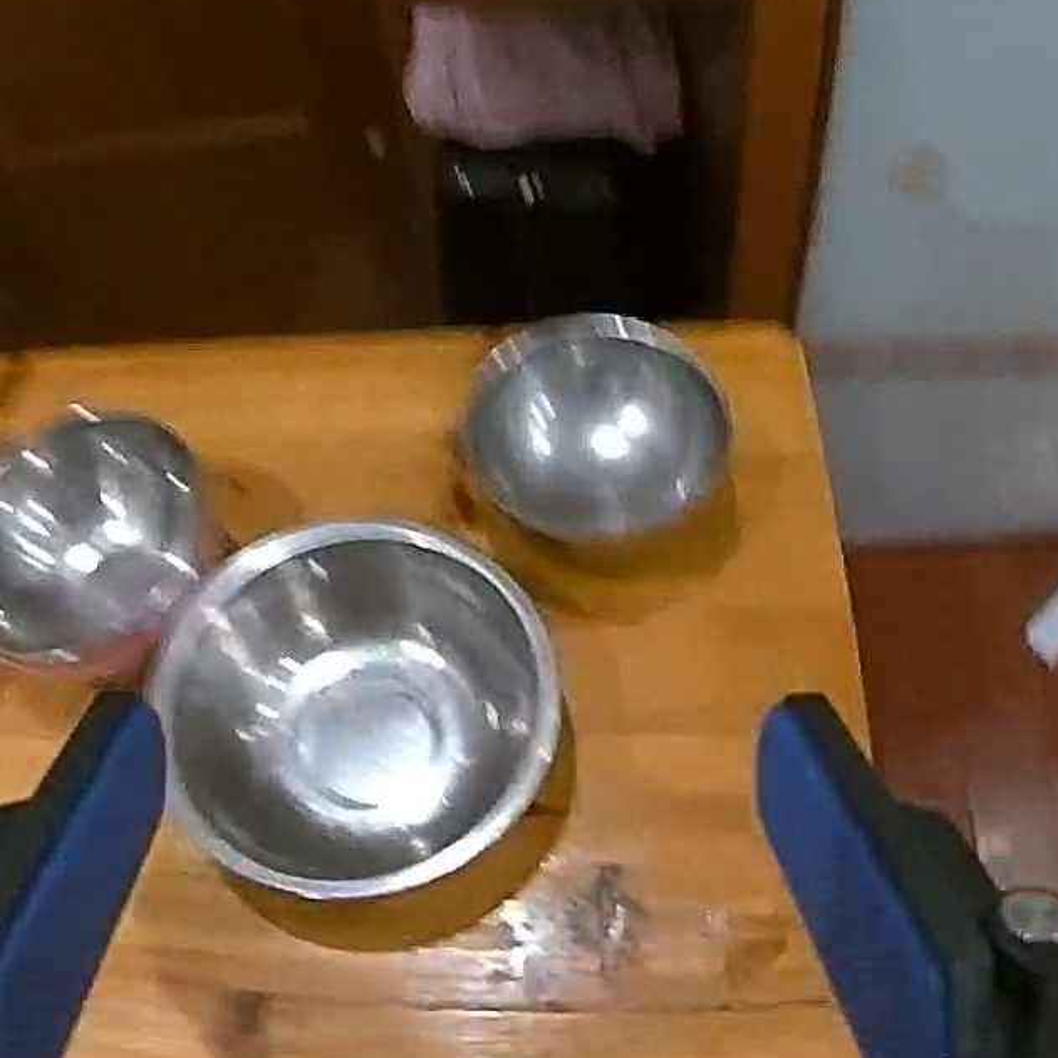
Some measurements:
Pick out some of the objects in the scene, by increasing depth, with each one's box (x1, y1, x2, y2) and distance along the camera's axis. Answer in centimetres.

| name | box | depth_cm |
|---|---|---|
| stainless steel bowl | [148, 521, 562, 900] | 40.7 |
| stainless steel bowl | [459, 314, 731, 545] | 44.1 |
| pink cloth | [404, 3, 682, 151] | 99.9 |

